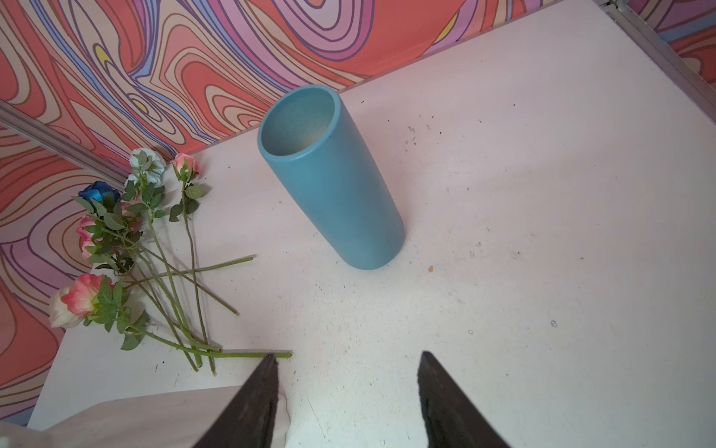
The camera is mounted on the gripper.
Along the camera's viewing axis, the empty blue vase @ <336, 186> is 8.0 inches out.
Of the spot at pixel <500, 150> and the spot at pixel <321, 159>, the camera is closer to the spot at pixel <321, 159>.
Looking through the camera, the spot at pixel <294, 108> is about 8.3 inches away.
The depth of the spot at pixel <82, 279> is 18.5 inches.
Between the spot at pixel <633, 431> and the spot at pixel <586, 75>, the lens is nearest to the spot at pixel <633, 431>.
